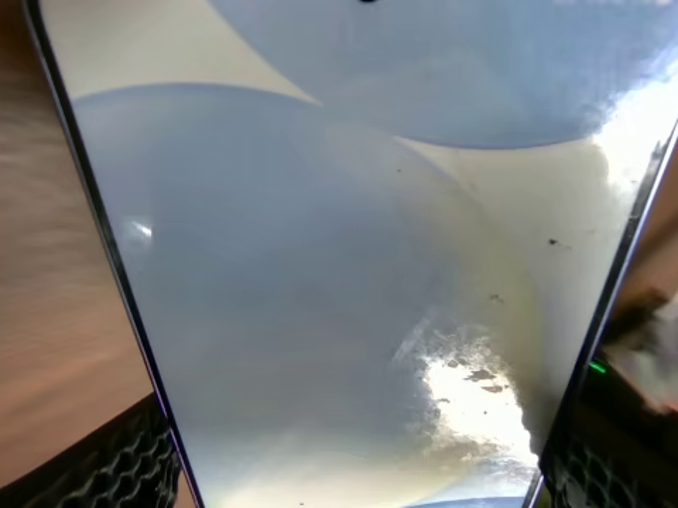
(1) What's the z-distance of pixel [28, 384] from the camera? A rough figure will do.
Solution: approx. 6 in
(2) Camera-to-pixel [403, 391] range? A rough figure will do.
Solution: approx. 3 in
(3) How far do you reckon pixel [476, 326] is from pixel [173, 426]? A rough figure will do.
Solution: approx. 2 in
